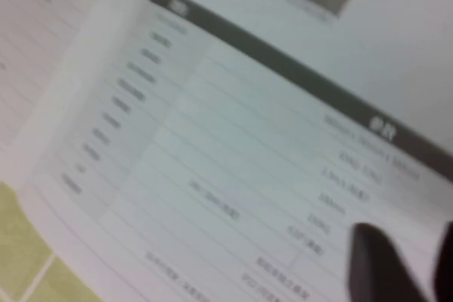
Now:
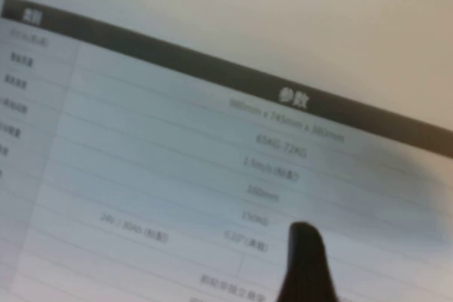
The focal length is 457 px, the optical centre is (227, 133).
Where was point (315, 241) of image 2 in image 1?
on the gripper
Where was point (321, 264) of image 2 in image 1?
on the gripper
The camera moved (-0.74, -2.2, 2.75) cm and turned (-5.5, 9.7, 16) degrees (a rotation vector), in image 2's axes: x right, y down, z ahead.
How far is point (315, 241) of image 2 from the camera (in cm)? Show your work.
Same point in image 1: it moves with the camera, so can't triangulate
Depth: about 10.2 cm
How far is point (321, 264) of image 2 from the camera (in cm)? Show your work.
Same point in image 1: it moves with the camera, so can't triangulate
Depth: about 9.3 cm
